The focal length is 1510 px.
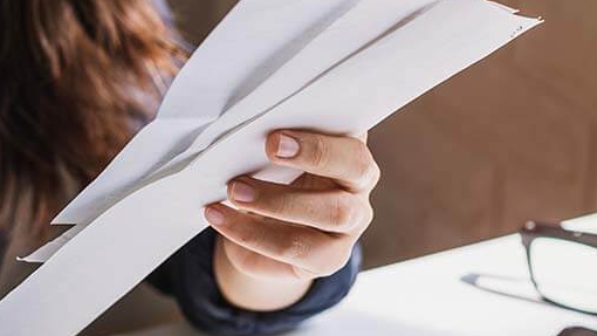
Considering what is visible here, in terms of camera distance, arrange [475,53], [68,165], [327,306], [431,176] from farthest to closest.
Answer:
[431,176] → [68,165] → [327,306] → [475,53]

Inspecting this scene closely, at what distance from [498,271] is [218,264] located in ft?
0.68

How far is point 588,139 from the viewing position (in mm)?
1455

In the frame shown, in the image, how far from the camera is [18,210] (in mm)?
1166

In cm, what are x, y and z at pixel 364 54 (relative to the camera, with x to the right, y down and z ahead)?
(3, -5, 71)

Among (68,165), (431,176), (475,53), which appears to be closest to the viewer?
(475,53)

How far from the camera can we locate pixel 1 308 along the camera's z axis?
0.75m

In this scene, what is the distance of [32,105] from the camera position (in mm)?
1167

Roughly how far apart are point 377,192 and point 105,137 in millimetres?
691

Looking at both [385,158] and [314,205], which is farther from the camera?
[385,158]

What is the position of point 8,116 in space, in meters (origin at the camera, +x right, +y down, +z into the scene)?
(-0.23, -0.04, 1.17)

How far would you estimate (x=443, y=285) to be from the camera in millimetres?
1040

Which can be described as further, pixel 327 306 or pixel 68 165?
pixel 68 165

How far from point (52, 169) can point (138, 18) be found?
138 mm

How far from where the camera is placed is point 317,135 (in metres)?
0.78

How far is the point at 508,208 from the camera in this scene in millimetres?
1598

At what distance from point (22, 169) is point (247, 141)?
46cm

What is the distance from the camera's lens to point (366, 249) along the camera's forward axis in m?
1.90

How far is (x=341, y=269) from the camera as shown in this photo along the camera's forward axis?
972mm

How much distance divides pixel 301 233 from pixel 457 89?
819 mm

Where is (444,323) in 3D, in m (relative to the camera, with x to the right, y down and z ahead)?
(0.09, 0.10, 0.99)

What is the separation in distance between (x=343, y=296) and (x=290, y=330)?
1.7 inches

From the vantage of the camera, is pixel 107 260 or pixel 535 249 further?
pixel 535 249
